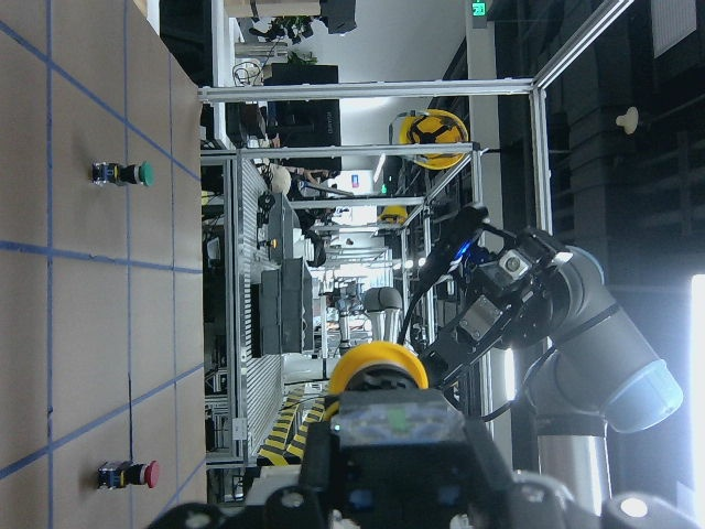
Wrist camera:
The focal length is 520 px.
(1) What's the depth of the point at 26,69 in this frame (centimeters)?
Solution: 60.0 centimeters
(2) Quick one: depth of the point at 414,139 (centimeters)?
Solution: 217.6 centimeters
(3) Which object lies further away from the lens, the point at 546,468 or the point at 221,67?
Solution: the point at 221,67
(4) Does the point at 74,193 lie farther from the camera than the point at 370,498? (yes/no)
Solution: yes
(5) Estimate the camera's range to the point at 349,427. Report lengths in centimeters.
Solution: 14.5 centimeters
(6) What's the distance between the point at 221,67 and the point at 414,139 (centimeters)?
Solution: 85.2 centimeters
